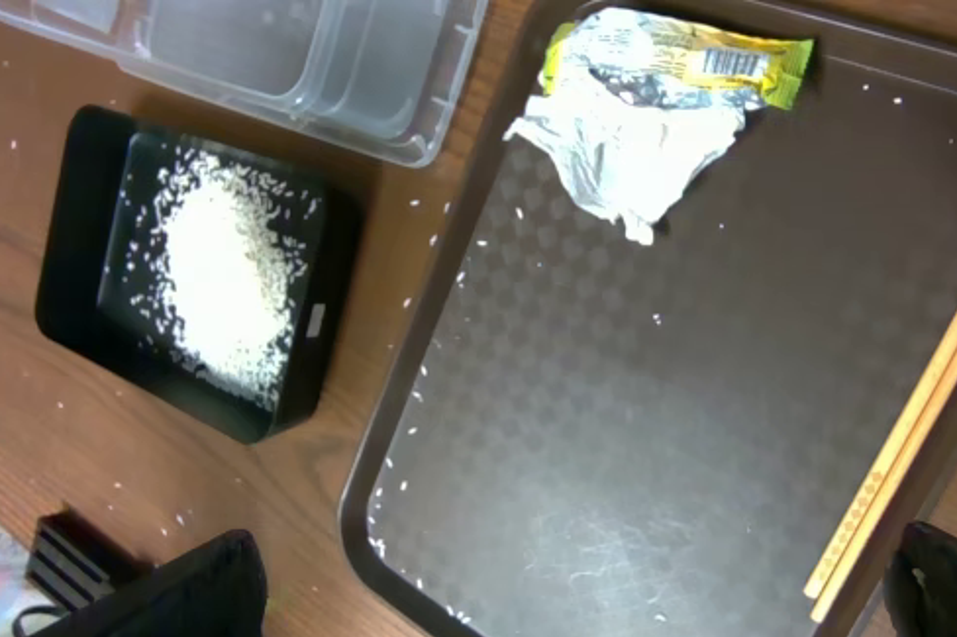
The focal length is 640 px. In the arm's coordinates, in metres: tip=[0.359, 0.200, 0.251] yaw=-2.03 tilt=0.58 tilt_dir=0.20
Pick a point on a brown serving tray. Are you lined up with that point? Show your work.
Brown serving tray: at (687, 451)
Where the gripper would land: (752, 426)
Offset right in the picture ≈ -0.035 m
Offset up in the picture ≈ -0.016 m
Picture right, in the arm's axes = (cos(yaw), sin(yaw)) = (cos(-2.03), sin(-2.03)) = (-0.443, -0.896)
Picture up, in the arm's axes = (-sin(yaw), cos(yaw)) = (0.896, -0.443)
Move = offset right × picture right + offset up × picture up = -0.035 × (-0.443, -0.896) + (-0.016) × (0.896, -0.443) = (0.001, 0.038) m
Goal = tip + move = (0.359, 0.200) + (0.001, 0.038) = (0.360, 0.238) m
Length of the move = √(0.001² + 0.038²) = 0.038 m
Lined up (within 0.02 m)? 0.038 ≥ 0.02, so no
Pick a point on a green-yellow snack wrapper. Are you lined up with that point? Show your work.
Green-yellow snack wrapper: at (685, 49)
Where the gripper would land: (752, 426)
Offset right in the picture ≈ -0.027 m
Offset up in the picture ≈ 0.188 m
Picture right, in the arm's axes = (cos(yaw), sin(yaw)) = (cos(-2.03), sin(-2.03)) = (-0.443, -0.896)
Picture up, in the arm's axes = (-sin(yaw), cos(yaw)) = (0.896, -0.443)
Move = offset right × picture right + offset up × picture up = -0.027 × (-0.443, -0.896) + 0.188 × (0.896, -0.443) = (0.180, -0.059) m
Goal = tip + move = (0.359, 0.200) + (0.180, -0.059) = (0.539, 0.141) m
Length of the move = √(0.180² + (-0.059)²) = 0.189 m
Lined up (within 0.02 m)? 0.189 ≥ 0.02, so no
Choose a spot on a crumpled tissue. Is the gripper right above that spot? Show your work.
Crumpled tissue: at (630, 153)
Where the gripper would land: (752, 426)
Offset right in the picture ≈ -0.060 m
Offset up in the picture ≈ 0.143 m
Picture right, in the arm's axes = (cos(yaw), sin(yaw)) = (cos(-2.03), sin(-2.03)) = (-0.443, -0.896)
Picture up, in the arm's axes = (-sin(yaw), cos(yaw)) = (0.896, -0.443)
Move = offset right × picture right + offset up × picture up = -0.060 × (-0.443, -0.896) + 0.143 × (0.896, -0.443) = (0.155, -0.010) m
Goal = tip + move = (0.359, 0.200) + (0.155, -0.010) = (0.514, 0.190) m
Length of the move = √(0.155² + (-0.010)²) = 0.155 m
Lined up (within 0.02 m)? 0.155 ≥ 0.02, so no
